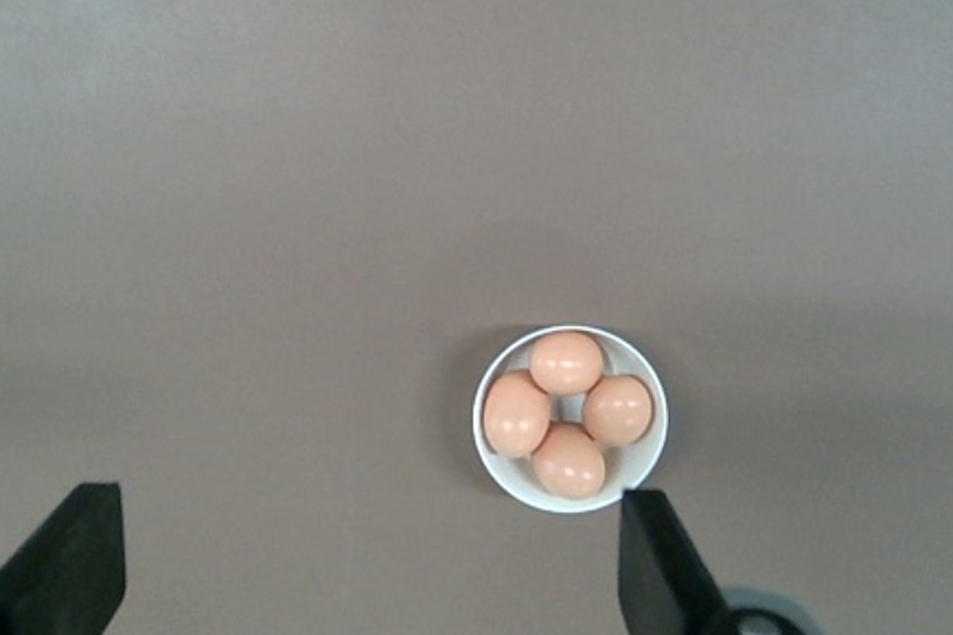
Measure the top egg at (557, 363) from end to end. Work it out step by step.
Physical span ~ 4.6 cm
Edge pixels: (529, 363), (603, 363)
Span in pixels = 603 - 529 = 74 px
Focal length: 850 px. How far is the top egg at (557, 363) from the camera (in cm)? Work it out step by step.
Depth = focal length * physical span / span in pixels = 850 * 4.6 / 74 = 52.8 cm
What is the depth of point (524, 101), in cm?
54.7
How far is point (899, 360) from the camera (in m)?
0.556
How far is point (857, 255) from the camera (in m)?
0.550
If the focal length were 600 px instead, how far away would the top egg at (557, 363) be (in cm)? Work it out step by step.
Depth = focal length * physical span / span in pixels = 600 * 4.6 / 74 = 37.3 cm
